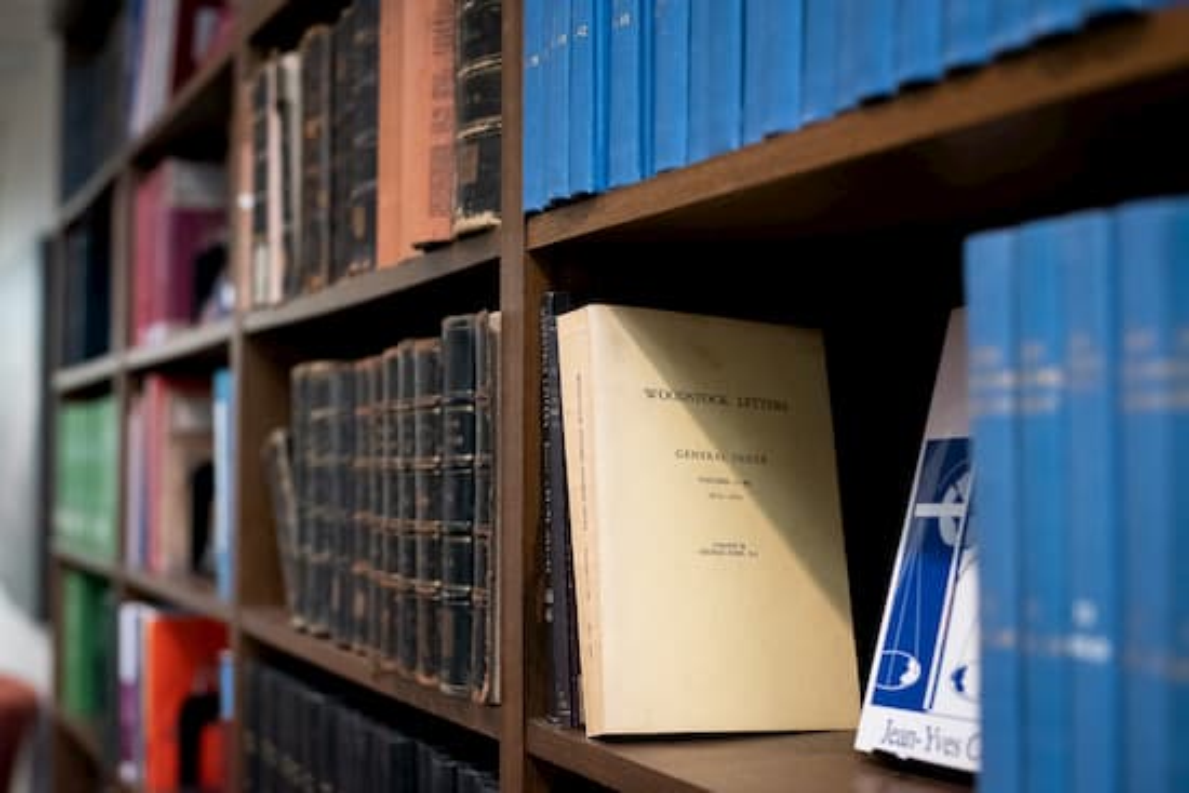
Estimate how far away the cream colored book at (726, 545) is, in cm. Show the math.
Opposite edges: (693, 315), (723, 733)
True size ≈ 30.0 cm
Size in pixels = √((723 - 693)² + (733 - 315)²) = 419 px
Focal length ≈ 1290 px
Distance from the camera = focal length · true size / size in pixels = 1290 · 30.0 / 419 = 92.4 cm
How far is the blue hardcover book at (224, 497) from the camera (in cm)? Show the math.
Opposite edges: (224, 368), (224, 598)
True size ≈ 31.5 cm
Size in pixels = 598 - 368 = 230 px
Distance from the camera = focal length · true size / size in pixels = 1290 · 31.5 / 230 = 176.7 cm
